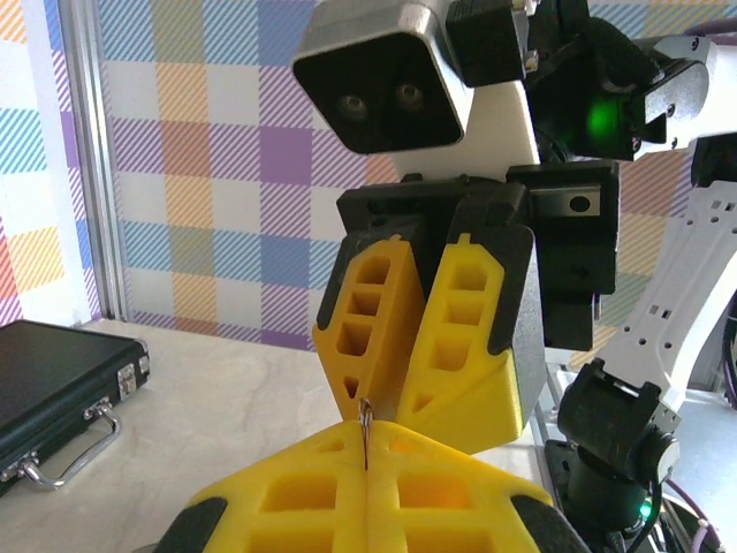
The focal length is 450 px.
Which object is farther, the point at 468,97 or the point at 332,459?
the point at 468,97

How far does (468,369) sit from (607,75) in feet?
0.565

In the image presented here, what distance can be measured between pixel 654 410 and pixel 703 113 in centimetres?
22.6

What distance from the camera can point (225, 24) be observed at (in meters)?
0.675

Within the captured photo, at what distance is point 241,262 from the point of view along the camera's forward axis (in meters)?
0.791

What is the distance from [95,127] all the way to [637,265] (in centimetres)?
88.3

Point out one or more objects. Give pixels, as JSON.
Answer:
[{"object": "thin wire keyring", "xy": [365, 424]}]

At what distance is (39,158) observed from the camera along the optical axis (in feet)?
2.243

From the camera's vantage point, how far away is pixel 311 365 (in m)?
0.679

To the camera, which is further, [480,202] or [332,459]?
[480,202]

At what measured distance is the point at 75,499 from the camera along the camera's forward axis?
0.417 m

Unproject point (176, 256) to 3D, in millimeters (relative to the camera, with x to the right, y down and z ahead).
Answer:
(-333, -39, 812)

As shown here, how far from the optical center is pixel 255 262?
785mm

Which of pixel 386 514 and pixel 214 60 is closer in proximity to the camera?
pixel 386 514

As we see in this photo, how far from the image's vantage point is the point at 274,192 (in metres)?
0.741

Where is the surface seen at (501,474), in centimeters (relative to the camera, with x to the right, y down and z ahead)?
(2.2, 3.0, 7.0)

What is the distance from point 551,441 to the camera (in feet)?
1.725

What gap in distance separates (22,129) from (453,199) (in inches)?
29.47
